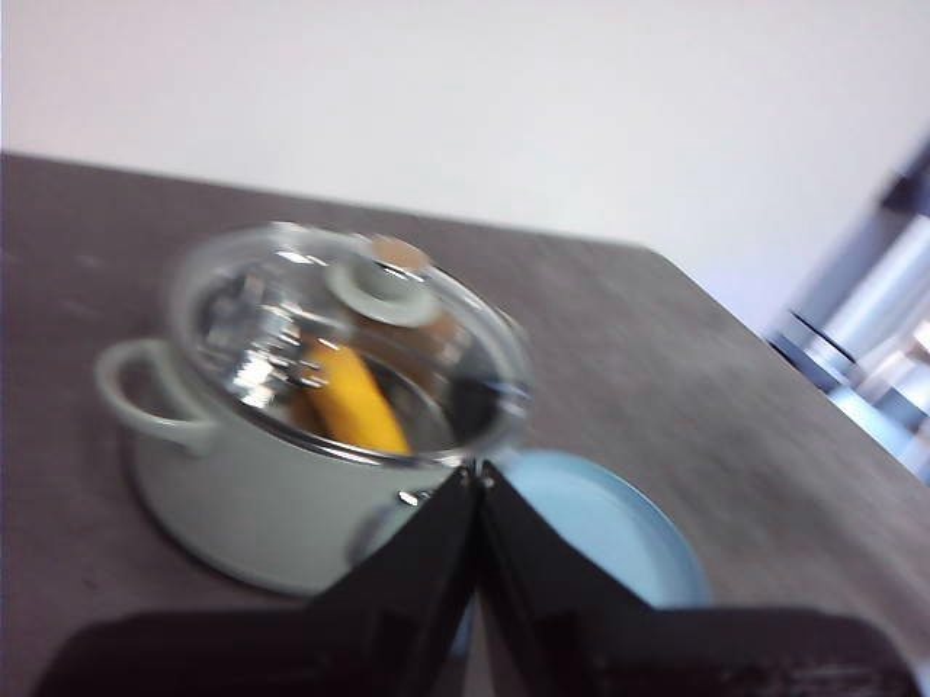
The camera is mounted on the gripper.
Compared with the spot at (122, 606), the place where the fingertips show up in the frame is higher.
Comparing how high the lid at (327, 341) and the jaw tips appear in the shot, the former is higher.
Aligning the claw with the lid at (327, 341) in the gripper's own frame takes 0.112 metres left and 0.098 metres down.
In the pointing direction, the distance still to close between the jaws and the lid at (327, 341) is 0.356 metres.
